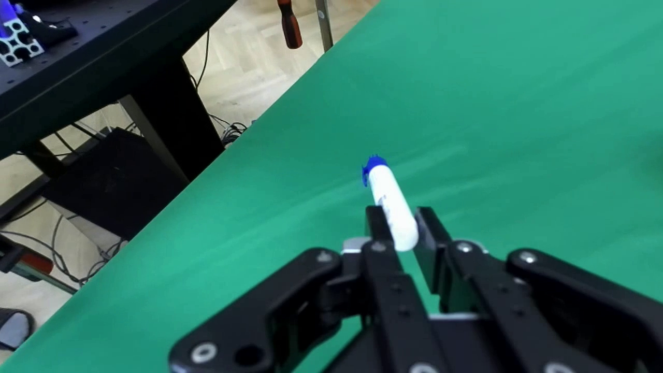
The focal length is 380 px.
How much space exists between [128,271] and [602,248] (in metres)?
0.409

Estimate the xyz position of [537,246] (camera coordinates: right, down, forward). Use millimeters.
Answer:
(167, 47, 312)

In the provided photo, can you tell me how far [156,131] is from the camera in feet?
1.649

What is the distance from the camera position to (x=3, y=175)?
171.0cm

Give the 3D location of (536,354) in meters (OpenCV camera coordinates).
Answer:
(0.039, 0.032, 0.074)

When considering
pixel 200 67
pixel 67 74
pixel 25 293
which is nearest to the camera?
pixel 67 74

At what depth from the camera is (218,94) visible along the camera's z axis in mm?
1887

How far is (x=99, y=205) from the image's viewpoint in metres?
0.864

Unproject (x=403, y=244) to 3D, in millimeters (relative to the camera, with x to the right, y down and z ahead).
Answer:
(29, 23, 157)

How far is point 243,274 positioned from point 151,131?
28.1 cm

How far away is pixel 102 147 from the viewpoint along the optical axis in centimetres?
99.2

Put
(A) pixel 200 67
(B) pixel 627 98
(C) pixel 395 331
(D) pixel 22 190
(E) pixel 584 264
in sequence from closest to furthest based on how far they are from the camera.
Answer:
1. (C) pixel 395 331
2. (E) pixel 584 264
3. (B) pixel 627 98
4. (D) pixel 22 190
5. (A) pixel 200 67

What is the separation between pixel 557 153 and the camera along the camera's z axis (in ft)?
1.216

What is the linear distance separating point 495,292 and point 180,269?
0.313 meters

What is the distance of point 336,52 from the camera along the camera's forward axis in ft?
1.784

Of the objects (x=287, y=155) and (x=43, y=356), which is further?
(x=287, y=155)

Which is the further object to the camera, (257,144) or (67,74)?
(257,144)

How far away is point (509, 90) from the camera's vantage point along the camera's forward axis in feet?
1.441

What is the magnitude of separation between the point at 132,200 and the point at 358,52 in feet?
2.089

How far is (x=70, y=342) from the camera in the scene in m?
0.316

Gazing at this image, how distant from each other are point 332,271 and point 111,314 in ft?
0.978

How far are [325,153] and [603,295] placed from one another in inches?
13.09
